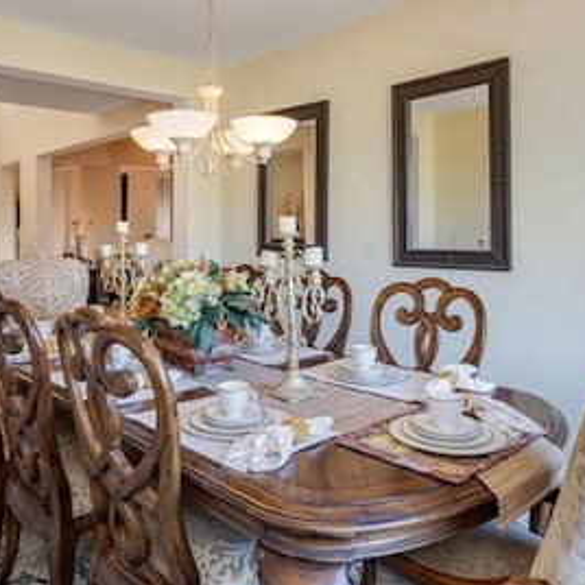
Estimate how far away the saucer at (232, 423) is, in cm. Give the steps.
Opposite edges: (199, 416), (267, 417)
Real size ≈ 17.6 cm
Size in the image = √((267 − 199)² + (417 − 416)²) = 68 px
Focal length ≈ 600 px
Depth = focal length × real size / size in the image = 600 × 17.6 / 68 = 155.3 cm
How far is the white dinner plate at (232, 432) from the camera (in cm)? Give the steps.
Opposite edges: (180, 420), (282, 421)
Real size ≈ 26.4 cm
Size in the image = √((282 − 180)² + (421 − 420)²) = 102 px
Depth = focal length × real size / size in the image = 600 × 26.4 / 102 = 155.3 cm
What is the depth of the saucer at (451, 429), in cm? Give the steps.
Opposite edges: (411, 424), (482, 431)
Real size ≈ 17.5 cm
Size in the image = √((482 − 411)² + (431 − 424)²) = 71 px
Depth = focal length × real size / size in the image = 600 × 17.5 / 71 = 147.9 cm
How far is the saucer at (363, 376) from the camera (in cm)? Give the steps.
Opposite edges: (330, 370), (407, 376)
Real size ≈ 27.0 cm
Size in the image = √((407 − 330)² + (376 − 370)²) = 77 px
Depth = focal length × real size / size in the image = 600 × 27.0 / 77 = 210.4 cm
